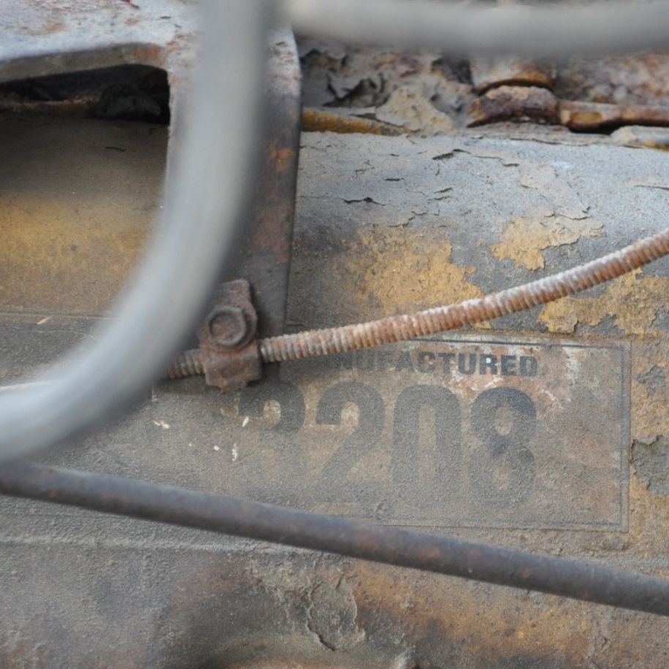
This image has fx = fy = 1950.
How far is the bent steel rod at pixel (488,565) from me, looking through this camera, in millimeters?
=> 449 millimeters
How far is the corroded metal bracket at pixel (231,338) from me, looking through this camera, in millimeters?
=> 484 millimeters
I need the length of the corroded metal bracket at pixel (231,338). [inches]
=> 1.1 inches
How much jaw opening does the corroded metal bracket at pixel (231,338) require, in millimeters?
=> 15 millimeters
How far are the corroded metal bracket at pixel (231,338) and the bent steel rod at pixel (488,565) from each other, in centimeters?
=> 9.1 centimeters
